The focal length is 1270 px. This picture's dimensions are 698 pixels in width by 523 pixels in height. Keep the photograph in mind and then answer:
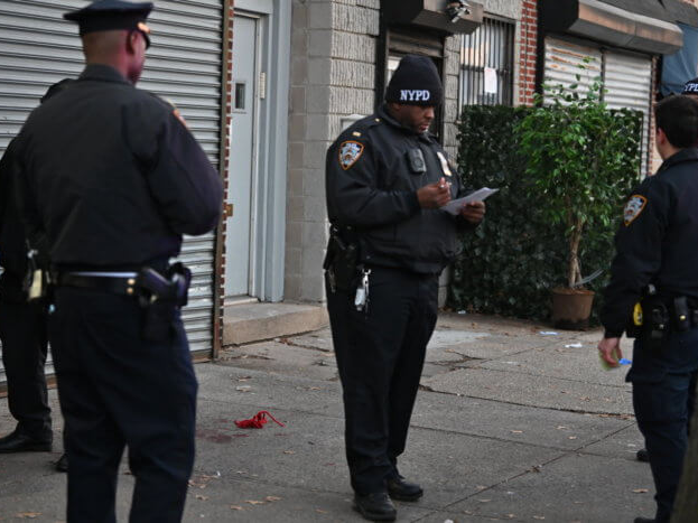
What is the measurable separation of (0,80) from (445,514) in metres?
3.80

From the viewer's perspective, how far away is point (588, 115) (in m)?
11.4

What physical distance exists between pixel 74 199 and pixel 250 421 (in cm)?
333

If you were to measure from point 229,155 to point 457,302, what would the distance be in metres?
3.55

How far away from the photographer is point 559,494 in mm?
6024

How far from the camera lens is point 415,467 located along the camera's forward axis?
21.0 ft

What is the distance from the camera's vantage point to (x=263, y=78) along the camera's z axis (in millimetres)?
10477

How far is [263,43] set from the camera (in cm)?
1049

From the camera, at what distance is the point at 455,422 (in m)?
7.51

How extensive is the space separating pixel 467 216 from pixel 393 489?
129 cm

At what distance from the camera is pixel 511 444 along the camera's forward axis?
7.04 m

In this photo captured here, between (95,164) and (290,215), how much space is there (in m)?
6.74

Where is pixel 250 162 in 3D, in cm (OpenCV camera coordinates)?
(-81, -81, 1048)

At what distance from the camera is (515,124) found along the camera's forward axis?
11975 millimetres

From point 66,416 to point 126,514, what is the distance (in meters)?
1.42

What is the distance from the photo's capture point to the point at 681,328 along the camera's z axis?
508 cm

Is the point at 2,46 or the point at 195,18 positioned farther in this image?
the point at 195,18

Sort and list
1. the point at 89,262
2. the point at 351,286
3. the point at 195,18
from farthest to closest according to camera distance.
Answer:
1. the point at 195,18
2. the point at 351,286
3. the point at 89,262

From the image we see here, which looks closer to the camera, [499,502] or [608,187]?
[499,502]

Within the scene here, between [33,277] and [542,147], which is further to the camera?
[542,147]

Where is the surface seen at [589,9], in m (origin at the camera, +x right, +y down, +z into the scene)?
(2.73, -2.86, 14.36)

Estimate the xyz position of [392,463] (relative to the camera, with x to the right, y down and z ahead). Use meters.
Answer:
(0.20, 0.93, 5.88)

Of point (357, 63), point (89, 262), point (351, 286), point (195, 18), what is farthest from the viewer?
point (357, 63)
